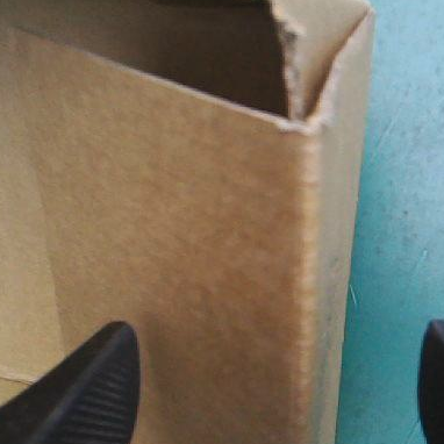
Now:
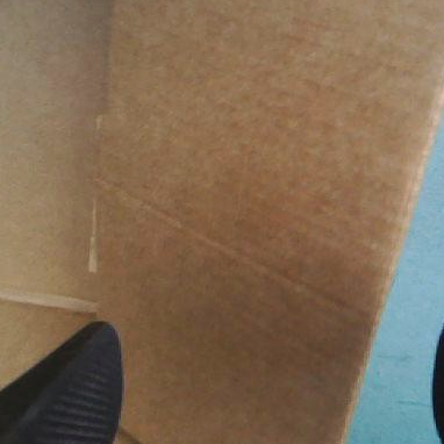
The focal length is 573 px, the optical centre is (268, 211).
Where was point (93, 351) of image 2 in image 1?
on the gripper
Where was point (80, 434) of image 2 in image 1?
on the gripper
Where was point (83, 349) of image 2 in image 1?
on the gripper
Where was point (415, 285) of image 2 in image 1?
out of view
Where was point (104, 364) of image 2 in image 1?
on the gripper
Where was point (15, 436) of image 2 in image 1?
on the gripper
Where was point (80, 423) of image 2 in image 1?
on the gripper
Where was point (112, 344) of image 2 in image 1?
on the gripper
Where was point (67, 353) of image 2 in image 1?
on the gripper
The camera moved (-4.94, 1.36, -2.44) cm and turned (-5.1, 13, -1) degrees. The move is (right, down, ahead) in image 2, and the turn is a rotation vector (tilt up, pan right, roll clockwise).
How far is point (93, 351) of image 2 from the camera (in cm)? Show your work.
Match in image 1: it moves with the camera, so can't triangulate
Estimated depth ≈ 10.4 cm
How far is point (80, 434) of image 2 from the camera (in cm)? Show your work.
Match in image 1: it moves with the camera, so can't triangulate
Estimated depth ≈ 9.9 cm
